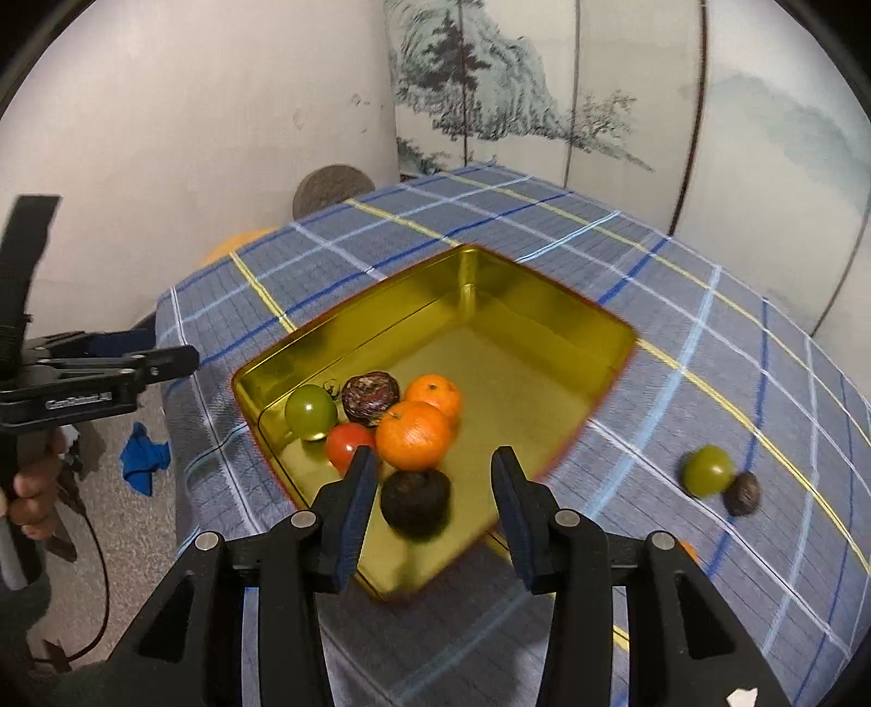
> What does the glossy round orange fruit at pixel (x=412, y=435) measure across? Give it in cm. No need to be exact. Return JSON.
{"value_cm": 4}
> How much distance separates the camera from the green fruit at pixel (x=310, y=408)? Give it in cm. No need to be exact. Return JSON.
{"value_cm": 20}
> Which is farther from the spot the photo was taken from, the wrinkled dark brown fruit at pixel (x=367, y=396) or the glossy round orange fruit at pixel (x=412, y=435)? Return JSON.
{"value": "wrinkled dark brown fruit"}
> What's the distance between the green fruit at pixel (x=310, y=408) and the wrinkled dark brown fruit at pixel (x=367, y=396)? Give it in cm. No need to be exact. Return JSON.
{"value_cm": 4}
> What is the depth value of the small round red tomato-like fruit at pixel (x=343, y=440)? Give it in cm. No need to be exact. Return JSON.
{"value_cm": 19}
